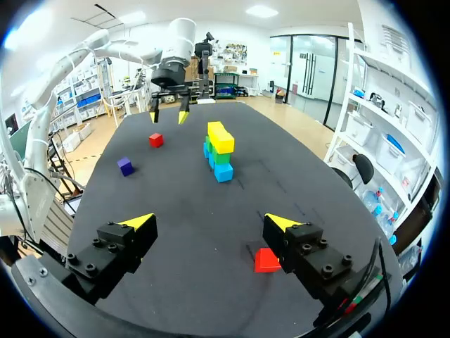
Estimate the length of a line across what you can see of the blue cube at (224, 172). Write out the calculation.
True size ≈ 3.7 cm
Opposite edges: (215, 173), (233, 172)
Size in pixels = √((233 − 215)² + (173 − 172)²) = 18 px
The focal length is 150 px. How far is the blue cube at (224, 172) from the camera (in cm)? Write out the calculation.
Depth = focal length × true size / size in pixels = 150 × 3.7 / 18 = 30.8 cm
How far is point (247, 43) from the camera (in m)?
3.42
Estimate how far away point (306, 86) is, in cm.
309.7
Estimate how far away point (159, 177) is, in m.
0.32
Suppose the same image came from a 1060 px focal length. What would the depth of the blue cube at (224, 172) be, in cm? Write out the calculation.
Depth = focal length × true size / size in pixels = 1060 × 3.7 / 18 = 217.9 cm
